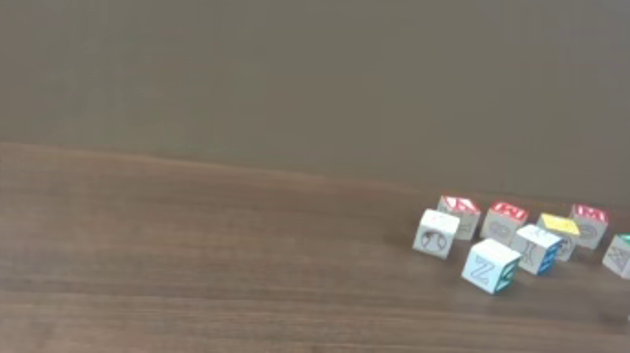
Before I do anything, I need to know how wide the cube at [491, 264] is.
3.7cm.
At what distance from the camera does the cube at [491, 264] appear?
46.9cm.
